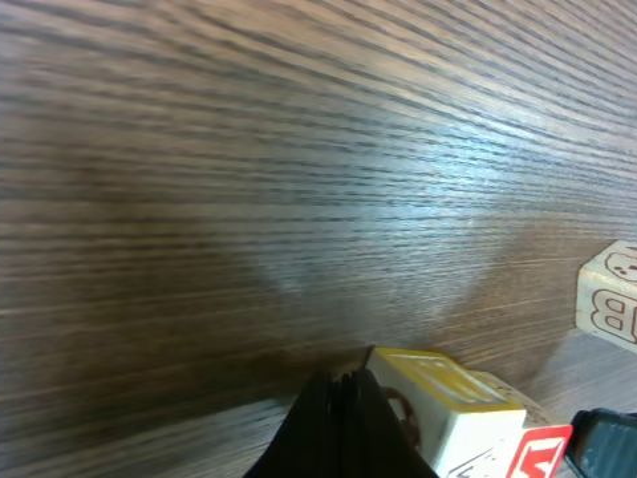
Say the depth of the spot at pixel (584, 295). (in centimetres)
Looks like 15.7 cm.
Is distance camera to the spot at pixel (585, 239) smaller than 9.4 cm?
no
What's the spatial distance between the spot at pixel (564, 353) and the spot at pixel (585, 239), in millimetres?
The distance is about 50 mm.
